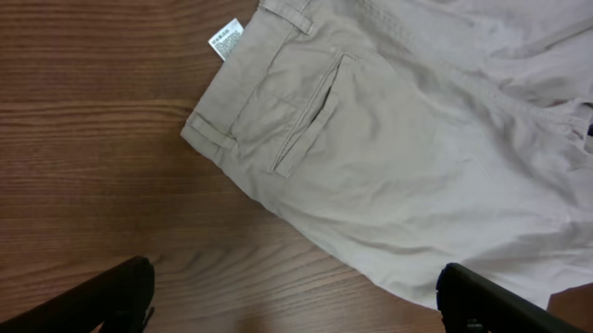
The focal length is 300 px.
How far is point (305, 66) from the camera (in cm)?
31.6
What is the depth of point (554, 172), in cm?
37.5
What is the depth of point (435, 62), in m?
0.334
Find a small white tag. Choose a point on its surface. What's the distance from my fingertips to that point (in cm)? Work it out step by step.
Where the fingertips would meet: at (294, 273), depth ~ 9.5 cm
Small white tag: at (223, 42), depth ~ 30.2 cm
Forward = object depth - fingertip depth = 30.2 - 9.5 = 20.7 cm
Right of the fingertips ~ -7.4 cm
Down from the fingertips ~ -16.0 cm
Distance = sqrt(forward**2 + right**2 + down**2) = sqrt(20.7**2 + (-7.4)**2 + (-16.0)**2) = 27.2 cm
